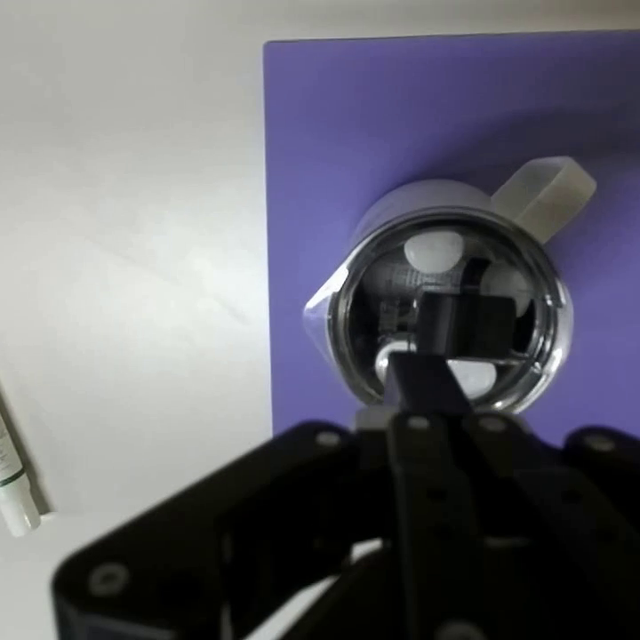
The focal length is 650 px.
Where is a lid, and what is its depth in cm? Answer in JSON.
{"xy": [12, 496], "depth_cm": 38.5}
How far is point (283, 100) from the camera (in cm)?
30.9
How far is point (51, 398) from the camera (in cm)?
37.9
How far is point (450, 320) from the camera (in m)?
0.23
